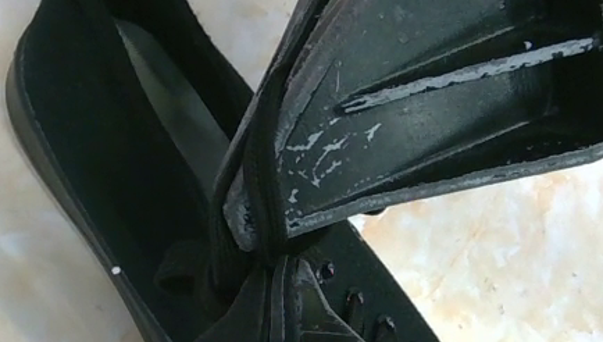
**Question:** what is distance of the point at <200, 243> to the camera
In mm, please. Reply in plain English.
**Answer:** Looks like 172 mm.

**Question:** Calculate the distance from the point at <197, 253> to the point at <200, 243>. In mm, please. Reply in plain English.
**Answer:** 4 mm

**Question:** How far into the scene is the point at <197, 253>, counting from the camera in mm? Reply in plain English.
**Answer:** 168 mm from the camera.

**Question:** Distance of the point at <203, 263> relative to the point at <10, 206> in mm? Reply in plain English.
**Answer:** Estimated: 79 mm.

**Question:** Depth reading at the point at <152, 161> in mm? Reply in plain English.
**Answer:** That's 174 mm.

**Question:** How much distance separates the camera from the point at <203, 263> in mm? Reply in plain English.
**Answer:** 163 mm from the camera.

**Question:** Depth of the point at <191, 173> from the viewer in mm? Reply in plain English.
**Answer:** Roughly 175 mm.

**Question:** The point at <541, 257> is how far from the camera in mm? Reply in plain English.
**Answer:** Somewhere near 303 mm.

